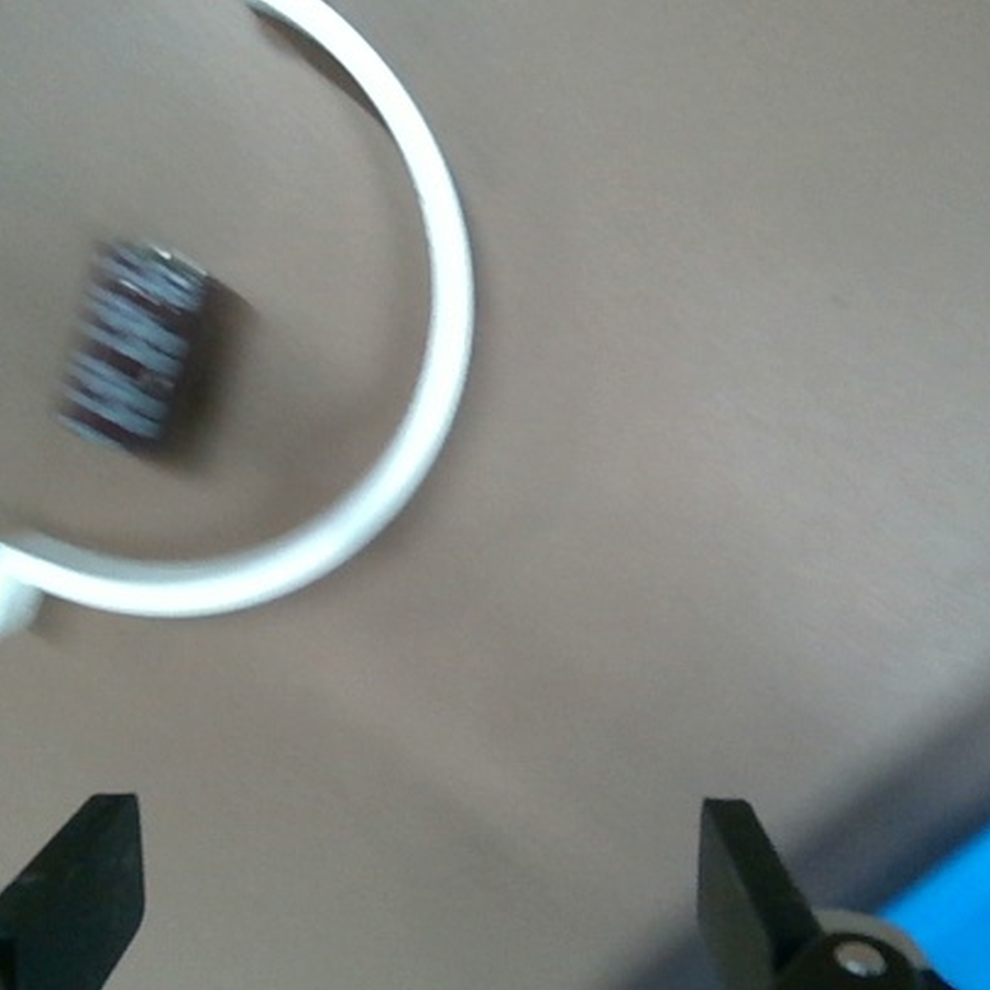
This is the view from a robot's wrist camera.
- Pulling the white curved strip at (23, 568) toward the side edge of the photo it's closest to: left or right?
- left
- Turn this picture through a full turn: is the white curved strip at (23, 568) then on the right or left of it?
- left
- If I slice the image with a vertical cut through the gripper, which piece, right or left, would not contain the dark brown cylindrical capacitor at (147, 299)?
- right
